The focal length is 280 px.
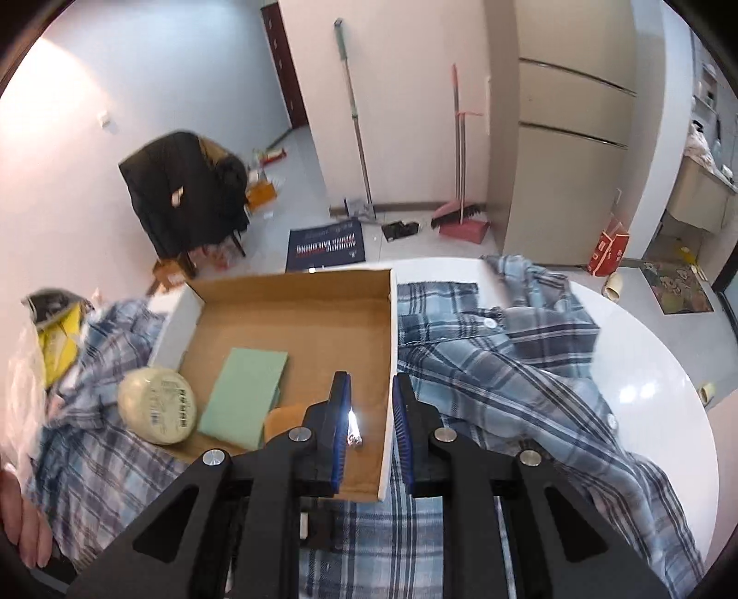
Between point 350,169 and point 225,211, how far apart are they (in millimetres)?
727

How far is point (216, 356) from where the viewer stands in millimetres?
267

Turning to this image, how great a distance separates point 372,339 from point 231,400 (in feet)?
0.467

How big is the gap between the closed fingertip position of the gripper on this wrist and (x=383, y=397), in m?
0.098

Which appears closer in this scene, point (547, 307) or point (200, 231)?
point (547, 307)

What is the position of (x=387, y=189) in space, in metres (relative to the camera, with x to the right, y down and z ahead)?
(0.115, -0.686, 1.539)

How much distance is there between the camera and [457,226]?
1.396 meters

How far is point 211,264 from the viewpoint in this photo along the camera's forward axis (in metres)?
1.675

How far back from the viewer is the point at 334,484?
0.065 m

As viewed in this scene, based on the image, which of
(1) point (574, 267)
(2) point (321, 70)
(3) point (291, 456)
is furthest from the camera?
(1) point (574, 267)

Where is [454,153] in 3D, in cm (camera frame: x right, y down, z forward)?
(45.8, -82.0, 129.6)

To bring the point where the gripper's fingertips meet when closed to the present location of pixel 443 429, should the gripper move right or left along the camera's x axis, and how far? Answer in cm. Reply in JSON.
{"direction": "right", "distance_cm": 2.2}

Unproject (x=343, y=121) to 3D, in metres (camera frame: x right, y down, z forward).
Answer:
(-0.124, -0.967, 1.239)

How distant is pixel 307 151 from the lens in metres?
2.732

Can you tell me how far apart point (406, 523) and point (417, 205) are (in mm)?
1645

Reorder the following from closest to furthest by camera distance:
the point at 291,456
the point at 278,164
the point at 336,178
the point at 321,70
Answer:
the point at 291,456, the point at 321,70, the point at 336,178, the point at 278,164

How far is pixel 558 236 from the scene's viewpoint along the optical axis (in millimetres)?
1075

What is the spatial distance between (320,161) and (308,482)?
1.672 meters

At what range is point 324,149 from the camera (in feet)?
4.573

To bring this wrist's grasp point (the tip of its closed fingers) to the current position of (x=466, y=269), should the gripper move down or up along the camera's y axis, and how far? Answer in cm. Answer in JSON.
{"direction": "up", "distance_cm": 8.0}

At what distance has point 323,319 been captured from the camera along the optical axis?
0.273m

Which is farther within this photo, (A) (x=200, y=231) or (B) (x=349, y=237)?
(B) (x=349, y=237)

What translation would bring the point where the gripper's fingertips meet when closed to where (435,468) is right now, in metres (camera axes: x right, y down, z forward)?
(0.017, 0.008, -0.061)

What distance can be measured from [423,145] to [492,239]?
622mm

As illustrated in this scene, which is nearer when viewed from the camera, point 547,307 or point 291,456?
point 291,456

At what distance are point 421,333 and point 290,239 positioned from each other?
5.102 feet

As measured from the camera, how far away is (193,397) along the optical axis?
225 mm
